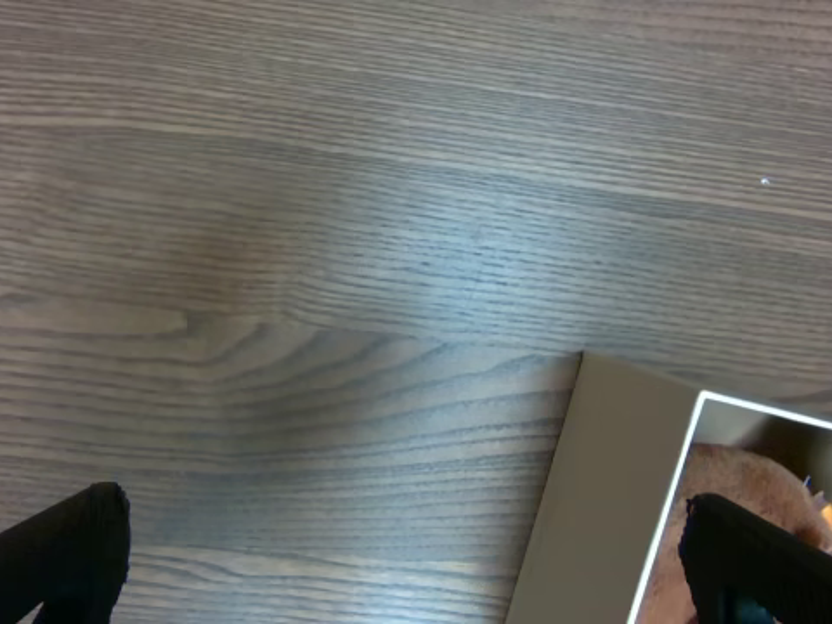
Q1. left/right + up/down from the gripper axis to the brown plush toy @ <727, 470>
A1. 0.137 metres to the right / 0.094 metres down

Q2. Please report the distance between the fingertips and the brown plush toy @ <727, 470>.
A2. approximately 0.202 metres

